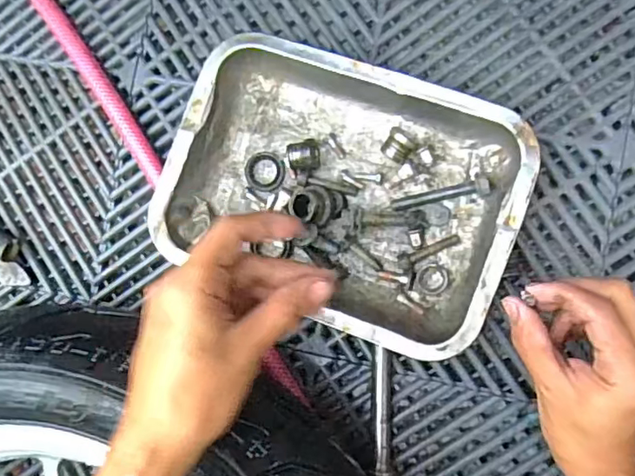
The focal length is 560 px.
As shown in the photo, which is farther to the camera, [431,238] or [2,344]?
[431,238]

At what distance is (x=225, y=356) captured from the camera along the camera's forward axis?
0.280 meters

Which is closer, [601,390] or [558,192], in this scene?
[601,390]

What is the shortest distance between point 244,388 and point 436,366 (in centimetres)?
19.3

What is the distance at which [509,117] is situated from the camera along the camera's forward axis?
1.305ft

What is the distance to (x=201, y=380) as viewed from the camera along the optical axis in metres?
0.273

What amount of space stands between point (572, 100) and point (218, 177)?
28.2 centimetres

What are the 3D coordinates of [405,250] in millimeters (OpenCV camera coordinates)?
(68, 10, 439)

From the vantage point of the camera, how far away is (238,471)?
326mm

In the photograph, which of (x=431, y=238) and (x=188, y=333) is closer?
(x=188, y=333)

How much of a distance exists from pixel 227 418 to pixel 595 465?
0.224m

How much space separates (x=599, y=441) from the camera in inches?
13.04

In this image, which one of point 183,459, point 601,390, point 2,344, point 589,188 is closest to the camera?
point 183,459

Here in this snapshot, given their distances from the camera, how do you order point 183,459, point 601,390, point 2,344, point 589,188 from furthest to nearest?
point 589,188
point 2,344
point 601,390
point 183,459

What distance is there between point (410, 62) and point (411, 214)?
0.125 metres

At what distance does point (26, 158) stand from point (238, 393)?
336 mm

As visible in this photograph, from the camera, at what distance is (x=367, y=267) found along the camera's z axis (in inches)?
17.29

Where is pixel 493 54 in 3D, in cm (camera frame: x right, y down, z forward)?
(13.9, -14.5, 44.5)

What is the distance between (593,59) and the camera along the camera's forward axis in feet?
1.417

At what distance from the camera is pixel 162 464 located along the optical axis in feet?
0.862

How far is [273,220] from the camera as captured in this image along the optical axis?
1.060 ft

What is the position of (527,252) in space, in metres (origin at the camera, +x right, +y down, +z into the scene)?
(0.159, 0.011, 0.427)

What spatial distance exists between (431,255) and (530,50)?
0.582 feet
